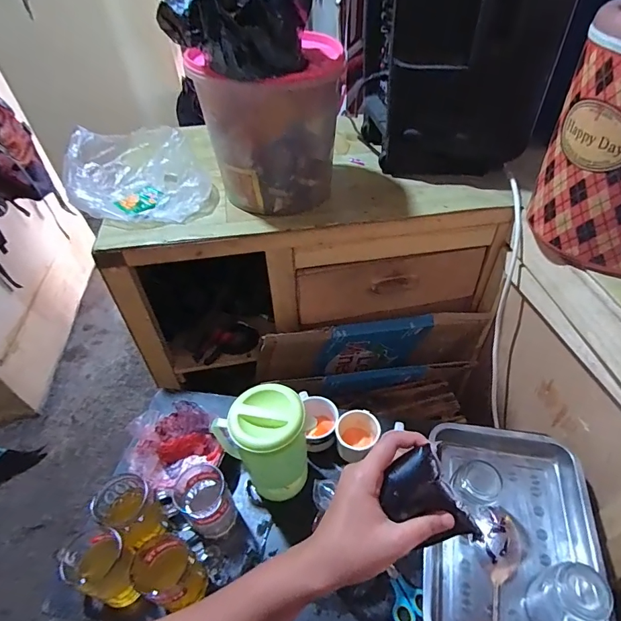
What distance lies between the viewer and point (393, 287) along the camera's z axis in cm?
87.0

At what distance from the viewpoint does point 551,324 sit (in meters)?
0.75

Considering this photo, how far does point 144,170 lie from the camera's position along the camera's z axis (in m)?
0.92

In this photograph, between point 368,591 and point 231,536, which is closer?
point 368,591

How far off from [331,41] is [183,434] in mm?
737

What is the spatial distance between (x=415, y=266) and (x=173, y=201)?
0.49m

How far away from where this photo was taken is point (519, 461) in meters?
0.72

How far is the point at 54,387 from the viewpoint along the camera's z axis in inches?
75.16

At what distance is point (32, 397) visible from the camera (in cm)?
194.0

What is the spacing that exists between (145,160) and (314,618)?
895 millimetres

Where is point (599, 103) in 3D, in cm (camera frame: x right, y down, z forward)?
(39.4, -28.2, 54.5)

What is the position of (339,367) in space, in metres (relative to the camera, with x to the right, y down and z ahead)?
(0.074, 0.142, 1.005)

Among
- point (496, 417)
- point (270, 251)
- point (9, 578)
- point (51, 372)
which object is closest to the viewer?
point (270, 251)

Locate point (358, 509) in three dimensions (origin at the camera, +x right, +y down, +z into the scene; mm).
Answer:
(38, 159, 318)

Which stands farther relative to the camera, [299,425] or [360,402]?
[360,402]

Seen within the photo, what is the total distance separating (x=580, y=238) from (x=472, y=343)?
0.43 meters

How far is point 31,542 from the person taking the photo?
150.6cm

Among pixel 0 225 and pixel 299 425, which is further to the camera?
pixel 0 225

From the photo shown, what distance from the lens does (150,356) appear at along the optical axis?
917 mm

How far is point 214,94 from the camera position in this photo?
68.3cm

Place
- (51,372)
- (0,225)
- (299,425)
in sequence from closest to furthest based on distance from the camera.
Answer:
(299,425) < (0,225) < (51,372)

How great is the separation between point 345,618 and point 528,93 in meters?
0.95

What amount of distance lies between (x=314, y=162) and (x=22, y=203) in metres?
1.51
